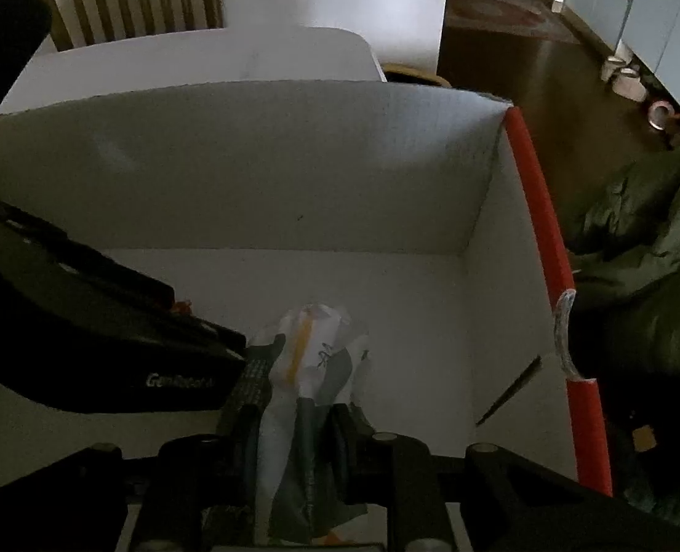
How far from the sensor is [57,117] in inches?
6.91

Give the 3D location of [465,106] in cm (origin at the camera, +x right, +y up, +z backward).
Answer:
(5.2, 6.9, -17.5)

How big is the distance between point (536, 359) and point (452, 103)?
104 millimetres

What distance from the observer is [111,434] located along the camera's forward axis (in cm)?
19.2

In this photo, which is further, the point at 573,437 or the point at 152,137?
the point at 152,137

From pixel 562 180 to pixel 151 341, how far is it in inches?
61.17

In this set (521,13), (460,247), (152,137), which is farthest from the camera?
(521,13)

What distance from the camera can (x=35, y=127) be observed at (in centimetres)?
17.8

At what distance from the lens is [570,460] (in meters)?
0.10

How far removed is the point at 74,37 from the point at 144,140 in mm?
1024

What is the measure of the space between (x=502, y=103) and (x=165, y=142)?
0.15 meters

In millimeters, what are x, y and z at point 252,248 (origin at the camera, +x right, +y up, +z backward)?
(-49, 16, -252)

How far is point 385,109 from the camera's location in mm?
180

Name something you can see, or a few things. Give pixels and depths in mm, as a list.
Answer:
- olive green jacket (679, 277): 374 mm

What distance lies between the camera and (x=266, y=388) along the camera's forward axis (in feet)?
0.40

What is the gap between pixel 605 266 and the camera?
18.35 inches

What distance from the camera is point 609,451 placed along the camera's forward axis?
14.03 inches

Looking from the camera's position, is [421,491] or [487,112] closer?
[421,491]
